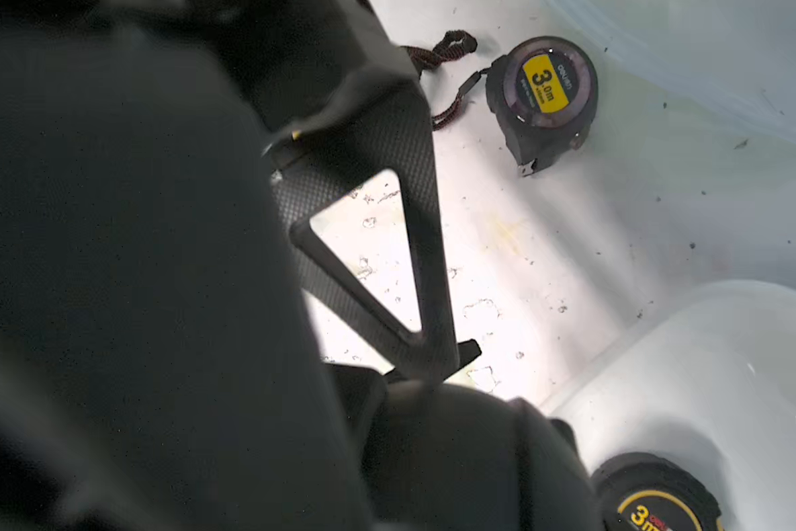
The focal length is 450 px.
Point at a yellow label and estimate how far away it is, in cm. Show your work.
Position in the image: (539, 70)
Opposite edges: (533, 57), (557, 111)
Apparent span = √((557 − 533)² + (111 − 57)²) = 59 px
Physical span ≈ 3.3 cm
Depth = focal length × physical span / apparent span = 450 × 3.3 / 59 = 25.2 cm
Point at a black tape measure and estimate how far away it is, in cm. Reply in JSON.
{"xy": [655, 497], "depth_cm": 20.6}
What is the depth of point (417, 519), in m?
0.064
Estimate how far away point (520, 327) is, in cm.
26.7
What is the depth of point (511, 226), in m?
0.279
